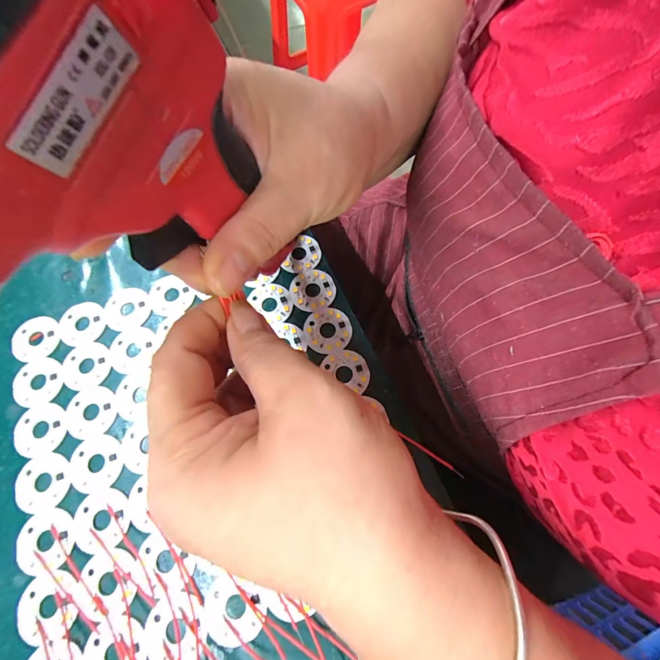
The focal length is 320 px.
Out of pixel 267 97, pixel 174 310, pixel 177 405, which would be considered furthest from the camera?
pixel 174 310

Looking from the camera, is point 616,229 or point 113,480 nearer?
point 616,229

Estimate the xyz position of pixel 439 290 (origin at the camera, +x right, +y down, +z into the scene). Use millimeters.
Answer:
(69, -25, 202)

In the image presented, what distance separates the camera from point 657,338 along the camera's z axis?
0.373ft

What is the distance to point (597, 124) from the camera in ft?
0.397

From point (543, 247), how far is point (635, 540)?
0.127 m

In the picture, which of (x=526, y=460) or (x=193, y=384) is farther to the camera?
(x=526, y=460)

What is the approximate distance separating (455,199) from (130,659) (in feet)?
0.943

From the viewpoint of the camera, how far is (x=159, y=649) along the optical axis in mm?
158

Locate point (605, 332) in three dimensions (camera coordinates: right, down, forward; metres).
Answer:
(0.110, 0.001, 0.129)

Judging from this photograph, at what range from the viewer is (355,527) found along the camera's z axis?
0.083 metres

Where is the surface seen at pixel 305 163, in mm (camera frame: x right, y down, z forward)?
(-10, -67, 129)

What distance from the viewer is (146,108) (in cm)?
7.9

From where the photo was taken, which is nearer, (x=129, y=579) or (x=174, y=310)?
(x=174, y=310)

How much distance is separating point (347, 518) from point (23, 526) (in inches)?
8.15

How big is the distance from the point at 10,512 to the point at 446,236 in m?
0.292

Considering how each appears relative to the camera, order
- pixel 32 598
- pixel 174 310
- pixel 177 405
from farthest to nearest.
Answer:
pixel 32 598
pixel 174 310
pixel 177 405

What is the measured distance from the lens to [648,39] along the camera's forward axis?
11.5 centimetres

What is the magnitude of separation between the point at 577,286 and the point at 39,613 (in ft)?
0.996

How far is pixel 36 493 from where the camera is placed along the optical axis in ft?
0.600

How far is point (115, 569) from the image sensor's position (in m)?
0.169

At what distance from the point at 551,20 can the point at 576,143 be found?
54 millimetres

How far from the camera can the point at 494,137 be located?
14.9 cm
